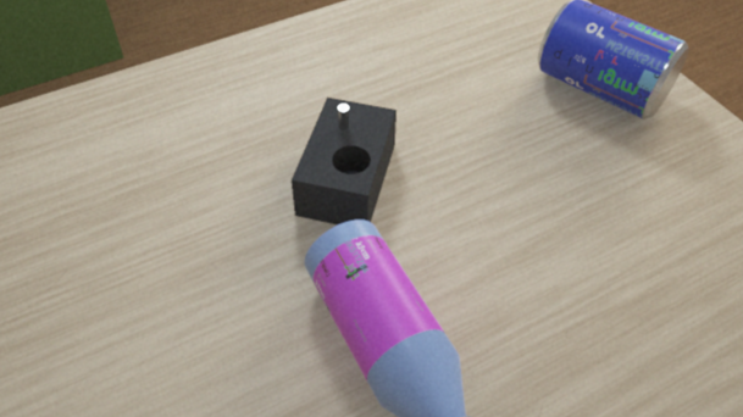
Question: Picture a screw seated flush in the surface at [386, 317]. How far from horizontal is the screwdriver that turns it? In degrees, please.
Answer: 78 degrees.

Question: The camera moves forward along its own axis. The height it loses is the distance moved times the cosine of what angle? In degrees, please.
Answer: 38 degrees.

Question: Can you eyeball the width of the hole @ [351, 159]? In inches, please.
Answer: 1.2 inches.

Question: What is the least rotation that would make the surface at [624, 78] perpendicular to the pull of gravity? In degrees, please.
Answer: 70 degrees.

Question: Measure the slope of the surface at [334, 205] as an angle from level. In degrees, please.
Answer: 90 degrees.

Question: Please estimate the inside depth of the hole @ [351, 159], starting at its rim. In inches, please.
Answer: 1.2 inches.

